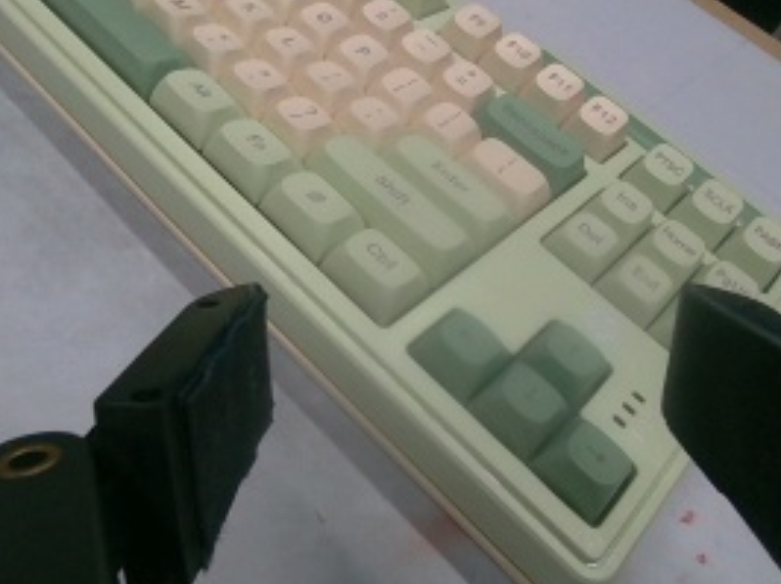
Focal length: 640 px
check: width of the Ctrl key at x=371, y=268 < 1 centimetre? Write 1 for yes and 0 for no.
0
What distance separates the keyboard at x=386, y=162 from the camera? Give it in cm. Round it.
18 centimetres.
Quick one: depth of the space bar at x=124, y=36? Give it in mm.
177 millimetres.
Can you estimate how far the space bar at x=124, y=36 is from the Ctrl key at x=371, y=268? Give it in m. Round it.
0.10 metres.
